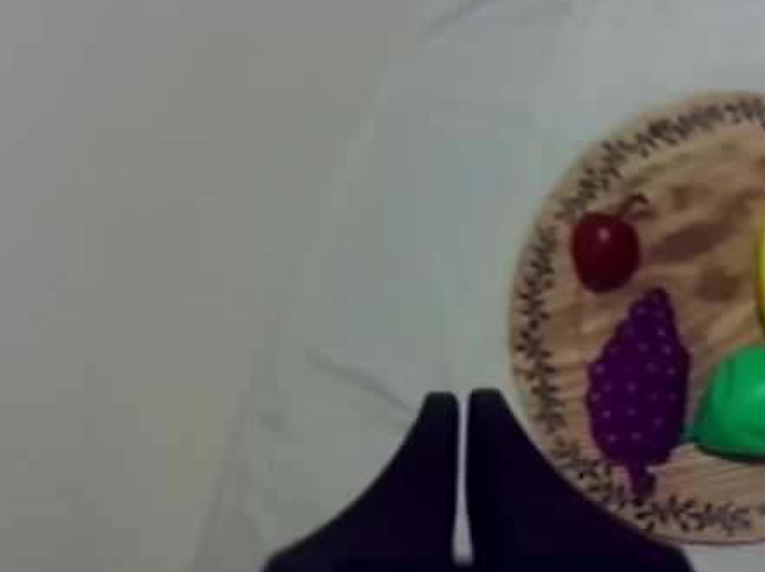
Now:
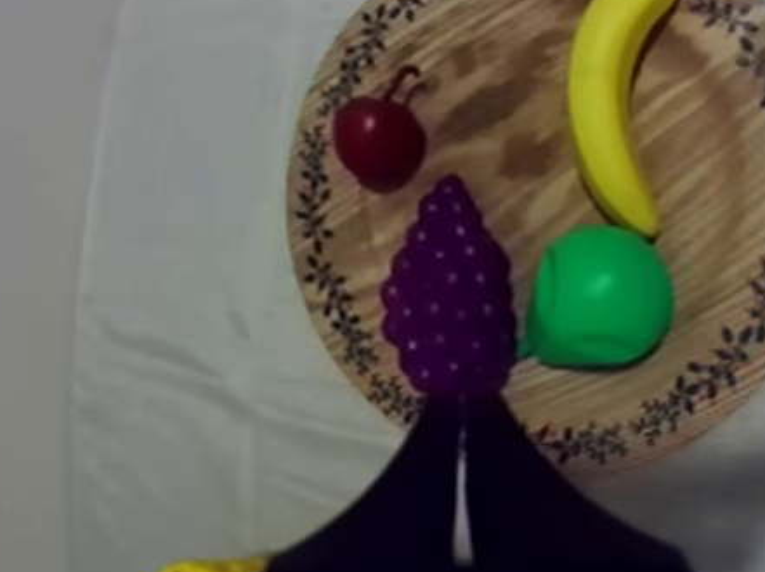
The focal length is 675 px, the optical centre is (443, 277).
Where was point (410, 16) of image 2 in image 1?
[644, 154]
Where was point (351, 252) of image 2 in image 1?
[561, 333]
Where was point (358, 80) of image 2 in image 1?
[593, 197]
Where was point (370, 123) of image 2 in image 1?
[604, 235]
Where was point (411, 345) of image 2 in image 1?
[605, 414]
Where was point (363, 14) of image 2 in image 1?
[604, 143]
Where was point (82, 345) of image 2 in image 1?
[280, 362]
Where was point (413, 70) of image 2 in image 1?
[641, 198]
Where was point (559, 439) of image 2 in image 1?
[700, 511]
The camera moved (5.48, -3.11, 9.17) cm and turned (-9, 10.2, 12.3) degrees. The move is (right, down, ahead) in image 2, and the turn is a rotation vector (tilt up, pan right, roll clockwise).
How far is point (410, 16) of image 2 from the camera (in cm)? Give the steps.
In image 1: (644, 154)
Lens distortion: too large to triangulate
Depth by eye ≈ 40.3 cm
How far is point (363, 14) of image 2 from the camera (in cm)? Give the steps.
In image 1: (604, 143)
Lens distortion: too large to triangulate
Depth by eye ≈ 41.4 cm
